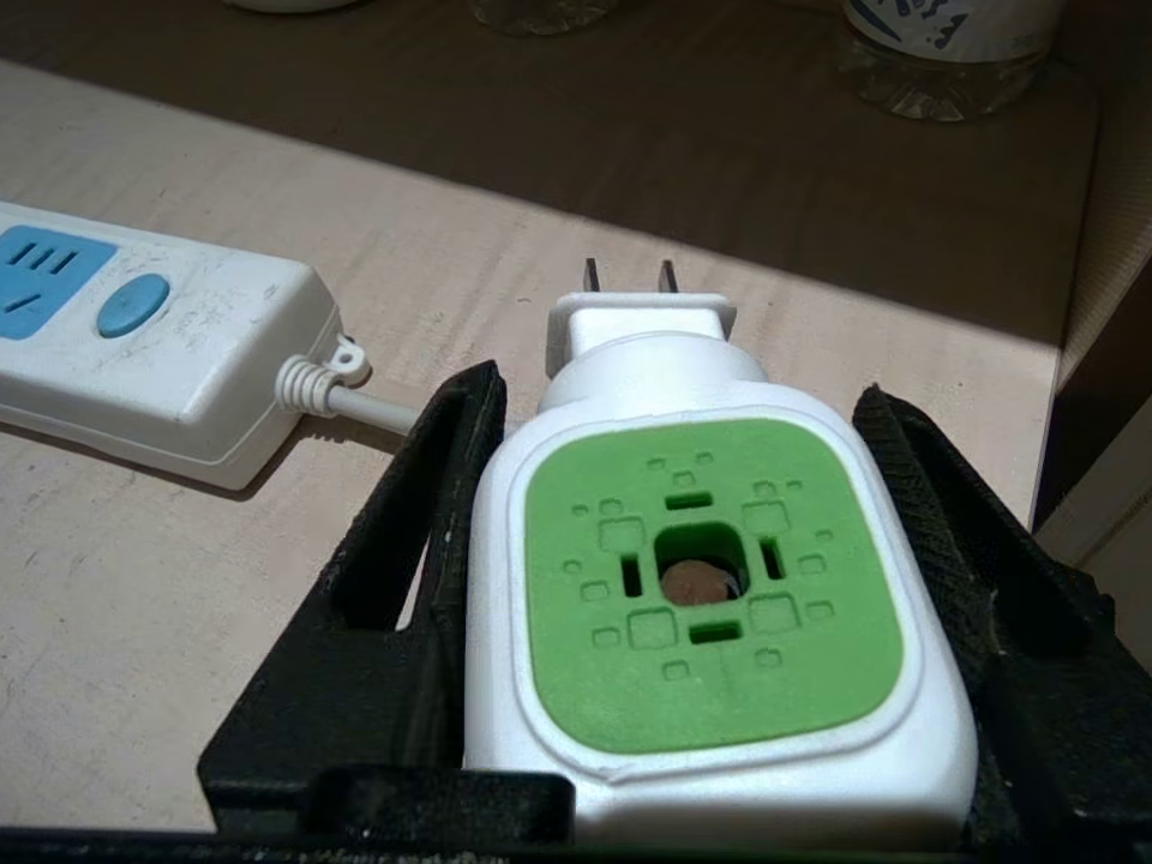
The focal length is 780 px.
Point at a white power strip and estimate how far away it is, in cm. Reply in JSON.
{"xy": [115, 337], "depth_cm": 17.9}
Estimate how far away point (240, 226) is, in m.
0.255
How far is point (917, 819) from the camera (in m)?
0.064
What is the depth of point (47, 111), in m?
0.312
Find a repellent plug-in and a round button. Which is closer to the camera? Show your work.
Repellent plug-in: pixel (750, 715), depth ≈ 6.6 cm
Round button: pixel (142, 292), depth ≈ 18.6 cm
Comparison: 6.6 < 18.6
Closer: repellent plug-in
